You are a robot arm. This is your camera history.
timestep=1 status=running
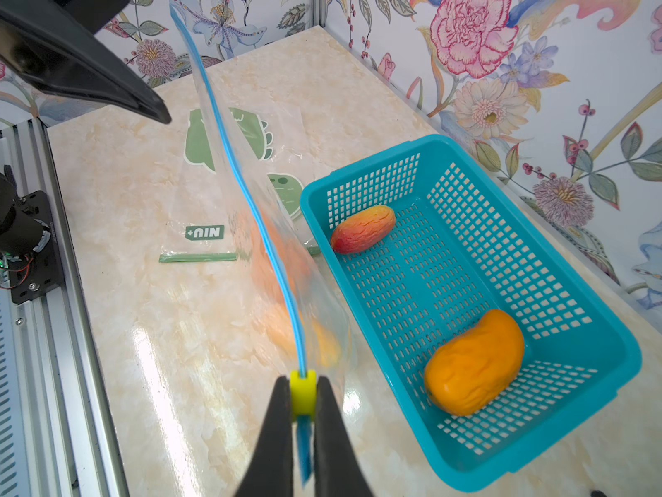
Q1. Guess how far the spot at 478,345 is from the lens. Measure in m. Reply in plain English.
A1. The range from the camera to the spot at 478,345 is 0.359 m.

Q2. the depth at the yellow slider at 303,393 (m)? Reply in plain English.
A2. The yellow slider at 303,393 is at a depth of 0.088 m.

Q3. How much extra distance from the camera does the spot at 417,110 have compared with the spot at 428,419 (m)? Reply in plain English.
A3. Behind the spot at 428,419, at a greater camera distance, sits the spot at 417,110, by 0.274 m.

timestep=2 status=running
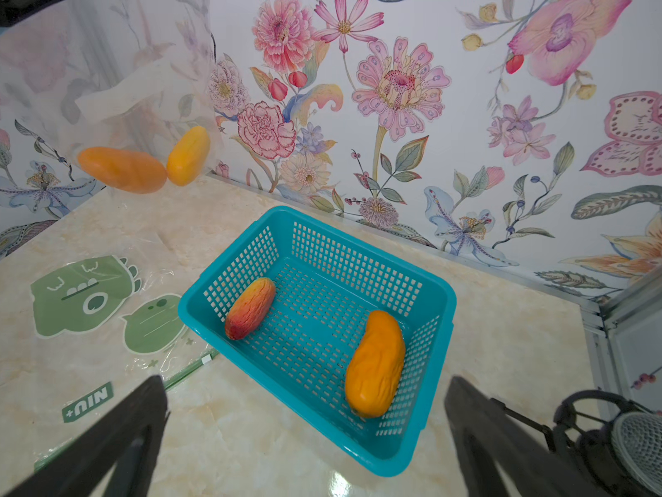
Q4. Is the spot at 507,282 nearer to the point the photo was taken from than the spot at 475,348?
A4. nope

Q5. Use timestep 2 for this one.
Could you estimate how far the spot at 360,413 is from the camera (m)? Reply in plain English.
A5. From where the picture was taken, the spot at 360,413 is about 0.388 m away.

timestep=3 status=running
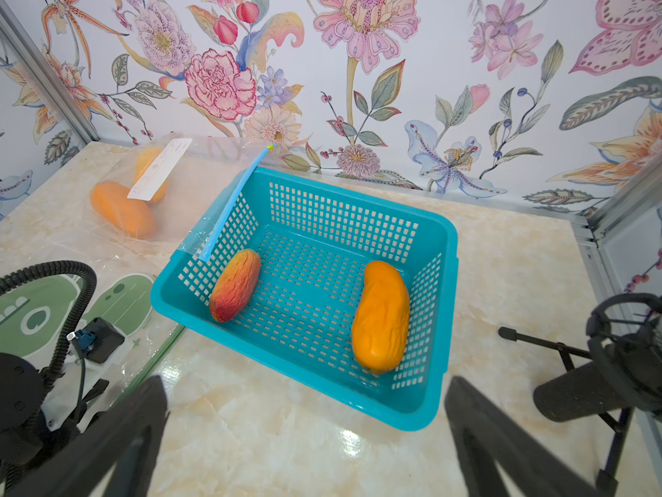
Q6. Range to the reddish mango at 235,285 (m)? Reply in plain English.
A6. The reddish mango at 235,285 has a depth from the camera of 0.401 m.

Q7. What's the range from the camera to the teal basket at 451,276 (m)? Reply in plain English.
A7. The depth of the teal basket at 451,276 is 0.359 m.

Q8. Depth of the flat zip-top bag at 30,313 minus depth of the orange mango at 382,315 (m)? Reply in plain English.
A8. With the orange mango at 382,315 set to zero depth, the flat zip-top bag at 30,313 sits at 0.058 m.

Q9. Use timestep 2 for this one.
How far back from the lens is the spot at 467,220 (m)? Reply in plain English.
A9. The camera is separated from the spot at 467,220 by 0.574 m.

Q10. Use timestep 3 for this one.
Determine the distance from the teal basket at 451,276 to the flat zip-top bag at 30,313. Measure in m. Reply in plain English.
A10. The 3D distance between the teal basket at 451,276 and the flat zip-top bag at 30,313 comes to 0.658 m.

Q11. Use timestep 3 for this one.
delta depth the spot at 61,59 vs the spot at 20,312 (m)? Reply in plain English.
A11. Depth-wise, the spot at 61,59 exceeds the spot at 20,312 by 0.110 m.

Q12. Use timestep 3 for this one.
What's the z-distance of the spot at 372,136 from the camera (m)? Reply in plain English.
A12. The spot at 372,136 is at a depth of 0.536 m.

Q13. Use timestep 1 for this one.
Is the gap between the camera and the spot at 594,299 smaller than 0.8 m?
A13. yep

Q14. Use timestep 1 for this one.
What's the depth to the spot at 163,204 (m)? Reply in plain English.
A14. From the lens, the spot at 163,204 is about 0.487 m away.

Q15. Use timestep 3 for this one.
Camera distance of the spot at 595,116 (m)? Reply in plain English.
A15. The spot at 595,116 sits 0.448 m from the camera.

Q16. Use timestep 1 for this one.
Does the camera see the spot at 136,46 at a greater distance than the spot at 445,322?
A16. yep

